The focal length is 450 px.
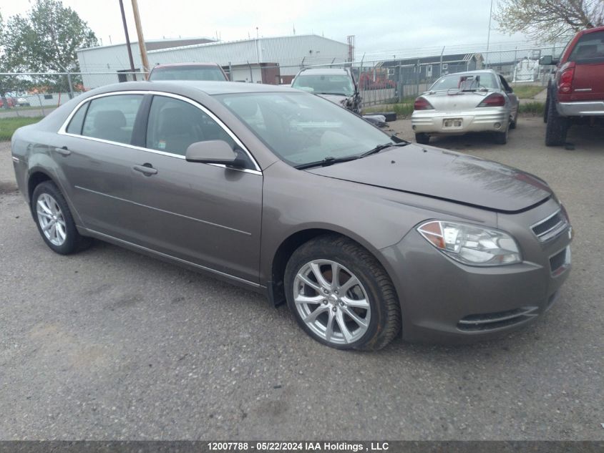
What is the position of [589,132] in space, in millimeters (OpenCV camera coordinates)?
(6097, -1990, 9529)

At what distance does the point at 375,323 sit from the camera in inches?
98.9

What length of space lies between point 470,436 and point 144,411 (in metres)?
1.58

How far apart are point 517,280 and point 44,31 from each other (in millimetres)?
53849

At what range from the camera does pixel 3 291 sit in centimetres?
365

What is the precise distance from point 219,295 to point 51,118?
2456mm

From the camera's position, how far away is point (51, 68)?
4579 cm

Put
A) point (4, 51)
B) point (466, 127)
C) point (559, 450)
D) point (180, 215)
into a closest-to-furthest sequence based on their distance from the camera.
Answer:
point (559, 450), point (180, 215), point (466, 127), point (4, 51)

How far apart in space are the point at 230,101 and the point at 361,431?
2.30m

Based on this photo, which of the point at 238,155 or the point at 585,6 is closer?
the point at 238,155

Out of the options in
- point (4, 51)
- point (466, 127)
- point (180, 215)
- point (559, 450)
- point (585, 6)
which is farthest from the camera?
point (4, 51)

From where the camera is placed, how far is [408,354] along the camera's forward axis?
2661 millimetres

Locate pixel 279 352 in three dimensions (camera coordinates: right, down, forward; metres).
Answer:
(-0.14, 0.76, 2.72)

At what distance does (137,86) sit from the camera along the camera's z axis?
361cm

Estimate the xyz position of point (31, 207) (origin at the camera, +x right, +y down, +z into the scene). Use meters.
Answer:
(-2.71, -0.19, 4.49)

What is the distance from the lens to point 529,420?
83.3 inches

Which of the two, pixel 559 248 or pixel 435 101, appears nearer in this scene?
pixel 559 248

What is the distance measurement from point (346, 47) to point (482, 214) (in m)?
54.6

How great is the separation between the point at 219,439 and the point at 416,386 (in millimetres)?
1054

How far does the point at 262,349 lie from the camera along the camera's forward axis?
2.76 meters

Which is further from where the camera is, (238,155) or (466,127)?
(466,127)

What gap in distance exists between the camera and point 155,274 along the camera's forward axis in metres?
3.87

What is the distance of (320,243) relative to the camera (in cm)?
261
